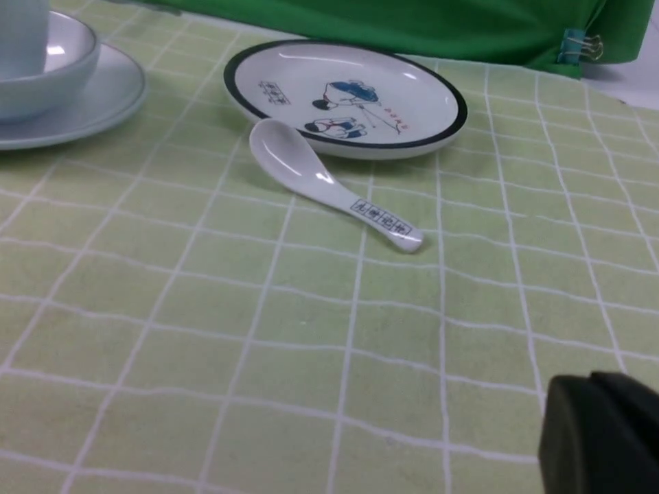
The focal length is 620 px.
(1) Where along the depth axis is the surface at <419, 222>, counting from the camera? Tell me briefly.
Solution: Roughly 40.3 cm from the viewpoint.
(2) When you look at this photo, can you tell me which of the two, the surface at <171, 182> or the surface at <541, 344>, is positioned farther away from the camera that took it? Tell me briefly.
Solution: The surface at <171, 182>.
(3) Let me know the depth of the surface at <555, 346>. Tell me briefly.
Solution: The surface at <555, 346> sits about 32.7 cm away.
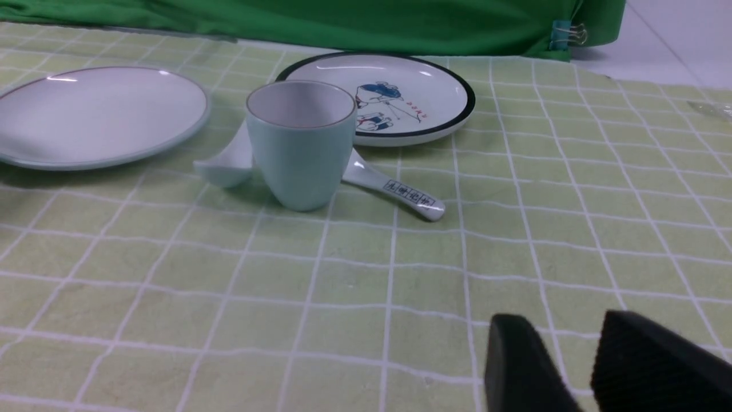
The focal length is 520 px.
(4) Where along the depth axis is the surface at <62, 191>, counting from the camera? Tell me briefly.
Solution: Roughly 38.4 cm from the viewpoint.
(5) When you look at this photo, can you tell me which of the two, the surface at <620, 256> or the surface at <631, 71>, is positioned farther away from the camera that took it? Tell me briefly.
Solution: The surface at <631, 71>.
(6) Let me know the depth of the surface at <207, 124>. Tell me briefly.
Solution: The surface at <207, 124> sits about 47.8 cm away.
